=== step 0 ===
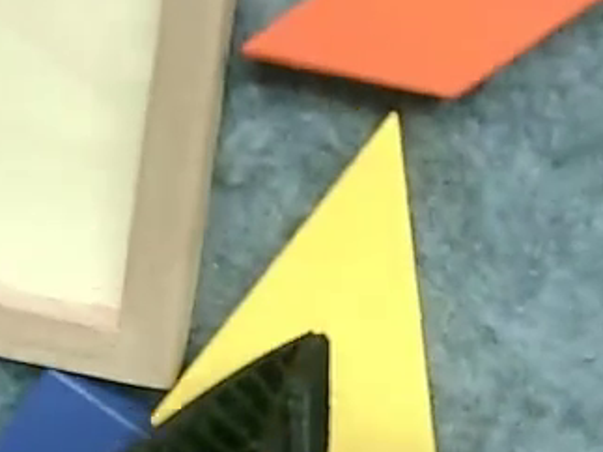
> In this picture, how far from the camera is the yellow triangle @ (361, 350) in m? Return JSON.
{"estimate_m": 0.145}
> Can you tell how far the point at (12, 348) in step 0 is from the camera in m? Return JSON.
{"estimate_m": 0.150}
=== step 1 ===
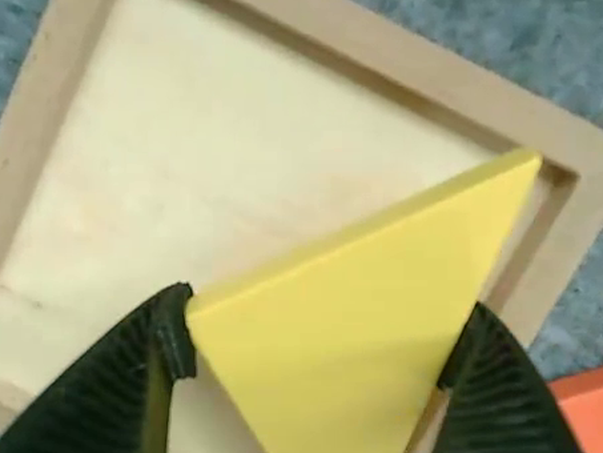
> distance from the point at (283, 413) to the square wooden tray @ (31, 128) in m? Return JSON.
{"estimate_m": 0.077}
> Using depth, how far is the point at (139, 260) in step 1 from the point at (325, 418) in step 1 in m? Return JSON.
{"estimate_m": 0.053}
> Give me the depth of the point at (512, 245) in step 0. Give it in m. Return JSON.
{"estimate_m": 0.143}
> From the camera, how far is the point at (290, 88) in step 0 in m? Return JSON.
{"estimate_m": 0.141}
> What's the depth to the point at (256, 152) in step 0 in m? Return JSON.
{"estimate_m": 0.144}
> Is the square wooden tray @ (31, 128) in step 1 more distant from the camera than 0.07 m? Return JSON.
{"estimate": true}
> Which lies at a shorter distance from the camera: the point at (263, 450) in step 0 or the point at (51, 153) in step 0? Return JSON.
{"estimate": "point at (263, 450) in step 0"}
